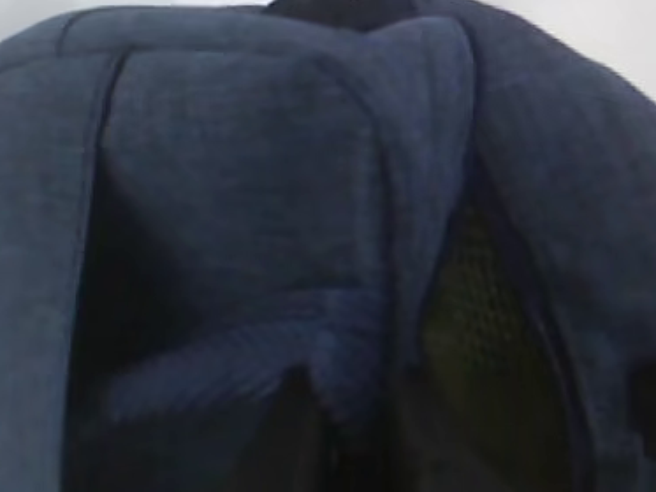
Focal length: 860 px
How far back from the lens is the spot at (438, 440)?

9.7 cm

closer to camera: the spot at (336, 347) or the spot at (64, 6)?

the spot at (336, 347)

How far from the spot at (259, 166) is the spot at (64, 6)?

23.6 cm

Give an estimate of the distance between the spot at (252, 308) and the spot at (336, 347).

1.4 cm

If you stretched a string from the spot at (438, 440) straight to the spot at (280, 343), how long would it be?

2.6 cm

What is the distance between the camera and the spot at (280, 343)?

11.3 cm

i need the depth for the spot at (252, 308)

11.7 cm

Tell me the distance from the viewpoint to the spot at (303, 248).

11.3 cm

